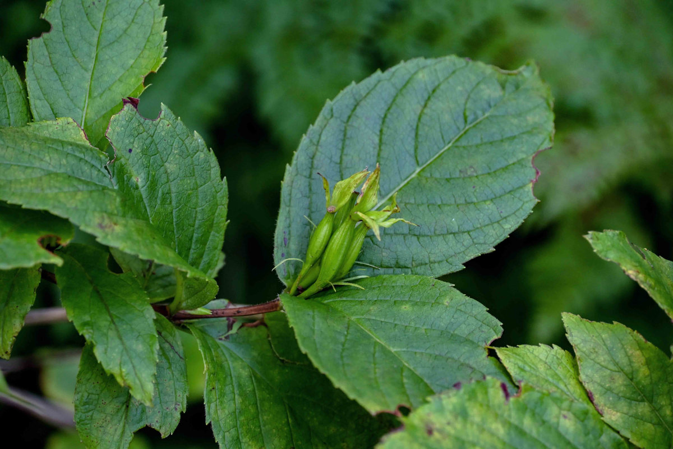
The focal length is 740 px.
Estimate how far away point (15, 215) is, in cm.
13.5
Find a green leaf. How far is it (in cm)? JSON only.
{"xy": [426, 161], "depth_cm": 17.1}
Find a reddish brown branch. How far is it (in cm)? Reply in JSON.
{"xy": [158, 308], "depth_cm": 16.1}
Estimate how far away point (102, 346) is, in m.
0.137
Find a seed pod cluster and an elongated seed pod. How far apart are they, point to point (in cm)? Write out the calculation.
Seed pod cluster: at (342, 232), depth: about 15.3 cm
Elongated seed pod: at (333, 256), depth: about 15.3 cm
Difference in the image plane: about 0.6 cm
Depth difference = 15.3 - 15.3 = 0.0 cm
Total distance = sqrt(difference in the image plane^2 + depth difference^2) = sqrt(0.6^2 + 0.0^2) = 0.6 cm
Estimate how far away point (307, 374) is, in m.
0.157
